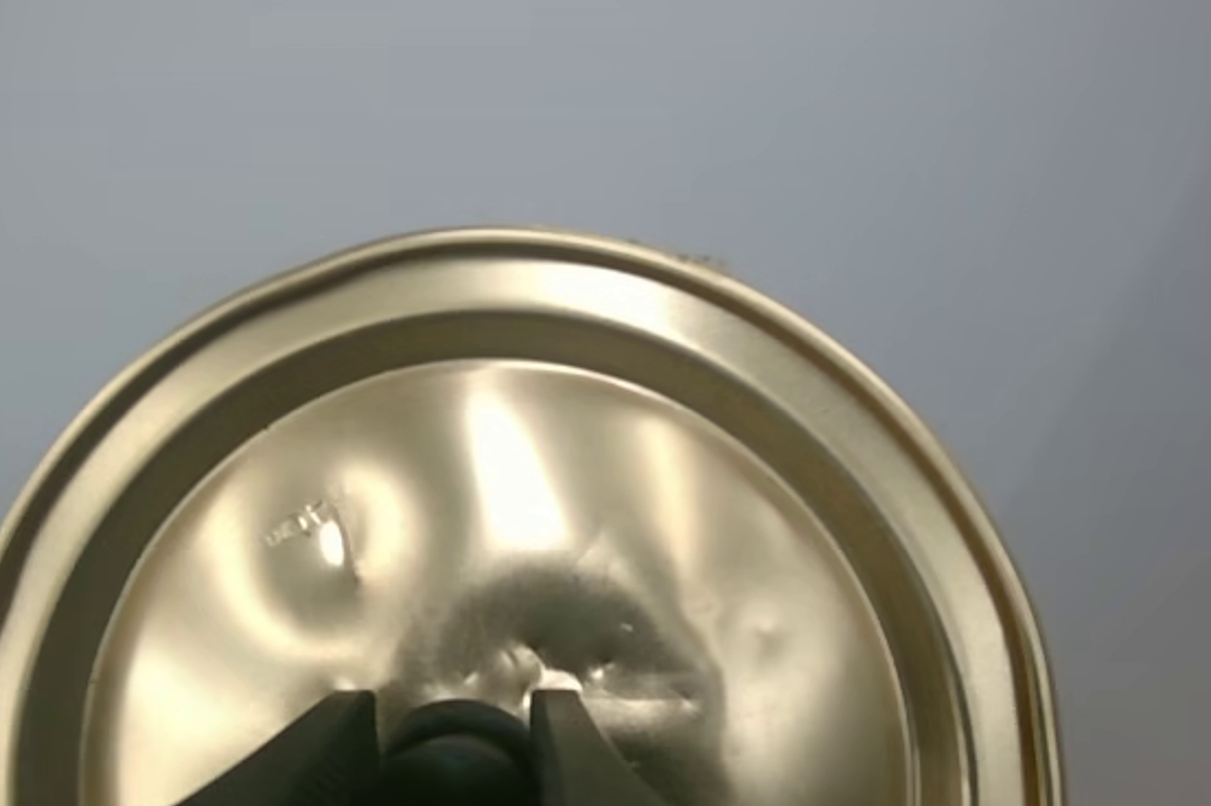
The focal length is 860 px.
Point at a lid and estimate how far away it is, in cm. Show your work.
Position in the image: (493, 465)
Edges: (0, 534), (1045, 672)
Apparent size = √((1045 − 0)² + (672 − 534)²) = 1054 px
True size ≈ 16.3 cm
Depth = focal length × true size / apparent size = 860 × 16.3 / 1054 = 13.3 cm
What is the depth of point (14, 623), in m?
0.138
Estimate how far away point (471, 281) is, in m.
0.135
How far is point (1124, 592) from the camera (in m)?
0.487
